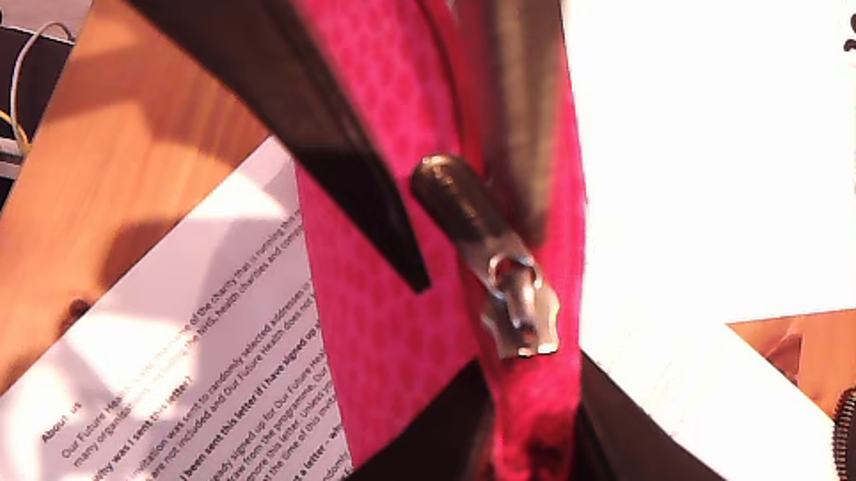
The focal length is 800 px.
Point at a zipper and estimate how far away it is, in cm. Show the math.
Location: (459, 199)
Opposite edges: (436, 154), (542, 353)
Span in pixels = √((542 - 436)² + (353 - 154)²) = 225 px
True span ≈ 3.1 cm
Distance from the camera = focal length · true span / span in pixels = 800 · 3.1 / 225 = 11.0 cm
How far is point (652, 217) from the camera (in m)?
0.352
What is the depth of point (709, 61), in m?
0.382
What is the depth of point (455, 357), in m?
0.141
